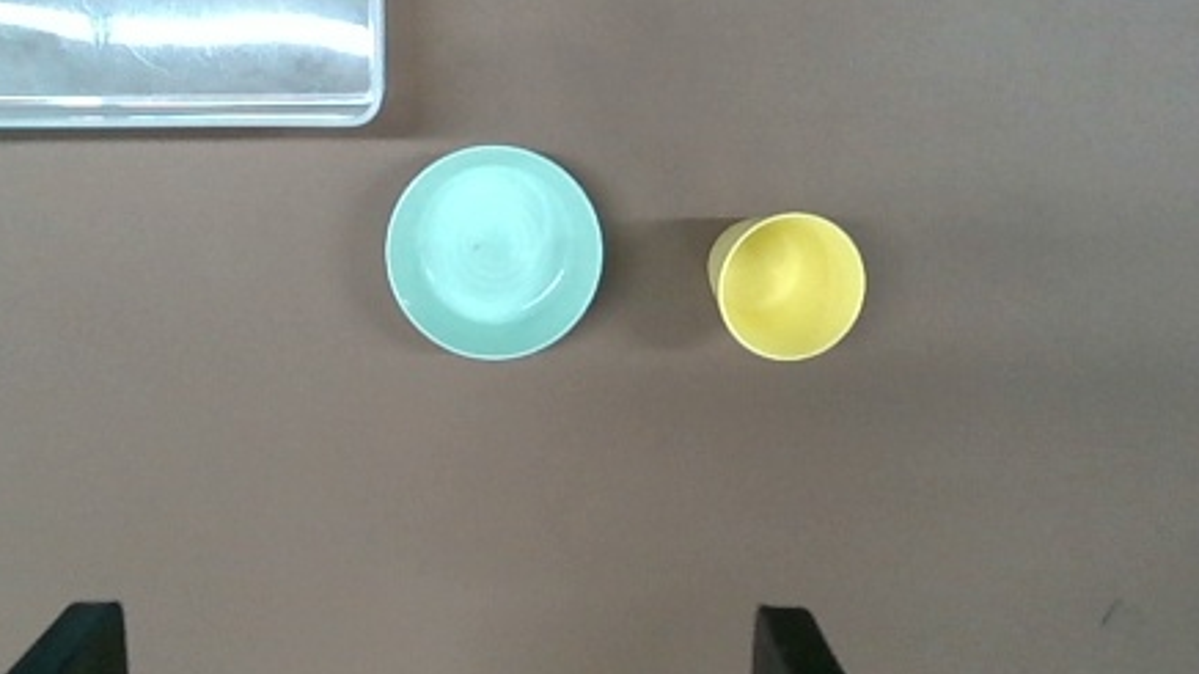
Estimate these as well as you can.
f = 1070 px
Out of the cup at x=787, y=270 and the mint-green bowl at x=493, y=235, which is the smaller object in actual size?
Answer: cup
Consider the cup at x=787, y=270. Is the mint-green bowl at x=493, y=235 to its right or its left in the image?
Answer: left
